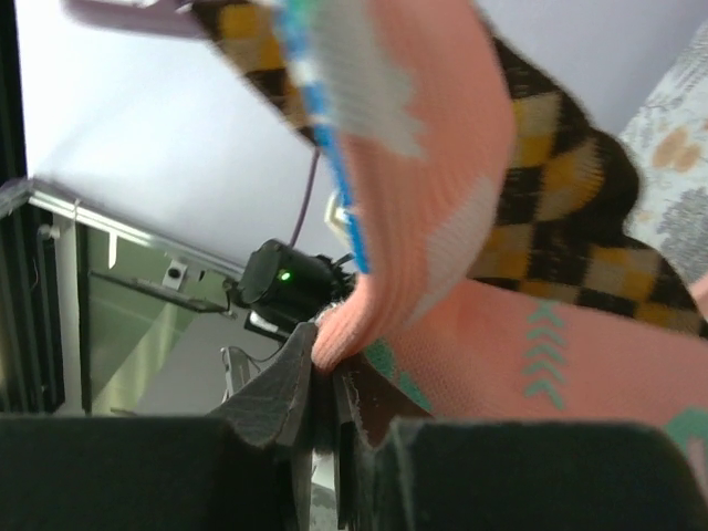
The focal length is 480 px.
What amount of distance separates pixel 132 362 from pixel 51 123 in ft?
11.10

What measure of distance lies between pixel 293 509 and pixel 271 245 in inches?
13.30

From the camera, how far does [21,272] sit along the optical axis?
2872 mm

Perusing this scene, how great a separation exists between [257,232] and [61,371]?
3639 millimetres

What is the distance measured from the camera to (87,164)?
34.73 inches

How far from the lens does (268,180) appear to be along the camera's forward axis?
0.84m

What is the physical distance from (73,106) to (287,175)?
399 mm

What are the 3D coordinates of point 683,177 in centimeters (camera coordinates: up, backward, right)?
(8.6, -48.5, 32.2)

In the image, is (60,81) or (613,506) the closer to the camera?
(613,506)

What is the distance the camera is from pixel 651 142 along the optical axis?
56.3cm

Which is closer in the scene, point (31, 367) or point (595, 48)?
point (595, 48)

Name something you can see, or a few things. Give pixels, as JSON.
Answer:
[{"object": "pink sock", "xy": [429, 145]}, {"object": "argyle sock", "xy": [563, 232]}]

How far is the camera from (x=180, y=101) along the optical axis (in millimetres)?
781

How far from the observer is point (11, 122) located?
2.31m

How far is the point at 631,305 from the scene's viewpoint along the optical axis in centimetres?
17.7

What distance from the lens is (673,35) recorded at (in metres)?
0.61

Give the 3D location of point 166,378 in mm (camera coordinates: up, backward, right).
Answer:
(-623, -2559, -1032)

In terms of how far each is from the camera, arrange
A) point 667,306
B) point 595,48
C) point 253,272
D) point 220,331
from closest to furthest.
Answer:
1. point 667,306
2. point 253,272
3. point 595,48
4. point 220,331
